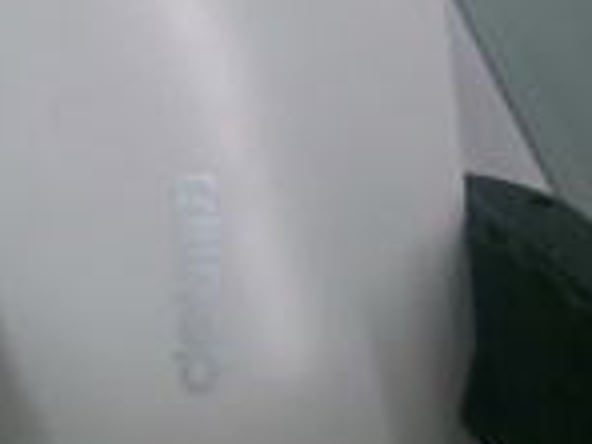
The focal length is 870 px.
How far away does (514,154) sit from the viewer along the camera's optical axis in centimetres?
16.2

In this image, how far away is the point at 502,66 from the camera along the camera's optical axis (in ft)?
0.54

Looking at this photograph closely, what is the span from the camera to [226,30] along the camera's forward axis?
0.09 m

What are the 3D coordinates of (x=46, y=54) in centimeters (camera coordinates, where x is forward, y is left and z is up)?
(8.4, 2.5, 1.7)

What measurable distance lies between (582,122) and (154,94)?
9.2 centimetres

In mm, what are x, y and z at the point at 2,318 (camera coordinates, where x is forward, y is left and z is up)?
(79, 28, -9)

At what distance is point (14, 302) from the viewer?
80mm

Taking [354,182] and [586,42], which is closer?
[354,182]

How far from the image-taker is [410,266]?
0.295 feet

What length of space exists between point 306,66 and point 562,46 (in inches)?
3.12

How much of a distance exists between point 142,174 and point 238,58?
0.052 feet

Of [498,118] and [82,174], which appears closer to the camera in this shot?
[82,174]

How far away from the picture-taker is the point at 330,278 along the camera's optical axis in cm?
8.7

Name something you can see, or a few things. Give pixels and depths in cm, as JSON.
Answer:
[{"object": "mouse", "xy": [190, 222], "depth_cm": 8.4}]

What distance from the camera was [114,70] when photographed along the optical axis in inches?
3.37

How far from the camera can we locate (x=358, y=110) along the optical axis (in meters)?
0.09

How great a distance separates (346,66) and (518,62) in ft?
0.26
